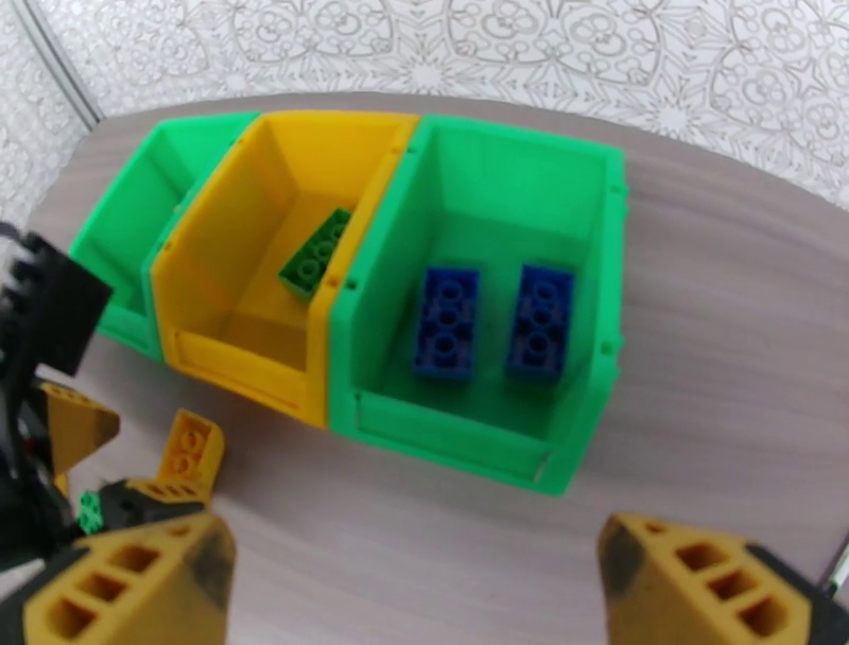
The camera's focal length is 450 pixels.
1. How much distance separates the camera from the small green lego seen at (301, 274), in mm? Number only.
271
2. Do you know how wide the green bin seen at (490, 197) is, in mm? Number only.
121
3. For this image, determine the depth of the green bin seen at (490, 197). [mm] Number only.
277
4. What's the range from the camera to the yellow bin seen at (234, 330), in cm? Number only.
28.2
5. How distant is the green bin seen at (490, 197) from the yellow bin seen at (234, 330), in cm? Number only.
19.1
